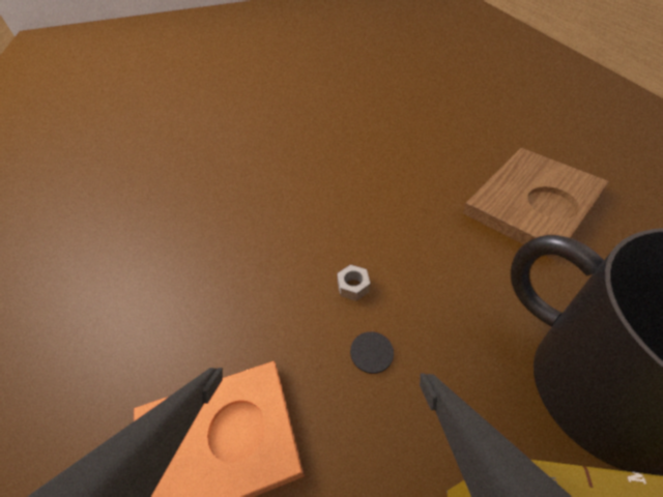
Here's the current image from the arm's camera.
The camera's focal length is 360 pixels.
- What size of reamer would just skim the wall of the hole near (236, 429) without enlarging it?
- ~1.1 inches
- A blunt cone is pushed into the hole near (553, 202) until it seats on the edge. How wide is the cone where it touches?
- ~1.4 inches
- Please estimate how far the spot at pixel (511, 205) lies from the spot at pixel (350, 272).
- ~5.3 inches
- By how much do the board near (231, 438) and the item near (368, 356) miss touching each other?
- ~1.7 inches
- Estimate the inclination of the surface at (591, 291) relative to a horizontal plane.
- ~89 degrees
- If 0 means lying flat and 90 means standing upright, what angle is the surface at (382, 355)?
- ~0 degrees
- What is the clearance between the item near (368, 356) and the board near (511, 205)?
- ~4.9 inches
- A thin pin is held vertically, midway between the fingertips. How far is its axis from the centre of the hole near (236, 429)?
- ~1.8 inches
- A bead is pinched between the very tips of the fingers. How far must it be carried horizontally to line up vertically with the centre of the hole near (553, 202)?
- ~8.9 inches
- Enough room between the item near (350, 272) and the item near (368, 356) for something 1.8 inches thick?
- no
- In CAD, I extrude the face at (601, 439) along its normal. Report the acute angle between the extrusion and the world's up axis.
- ~87 degrees
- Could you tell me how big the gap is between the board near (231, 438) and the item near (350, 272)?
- ~2.4 inches
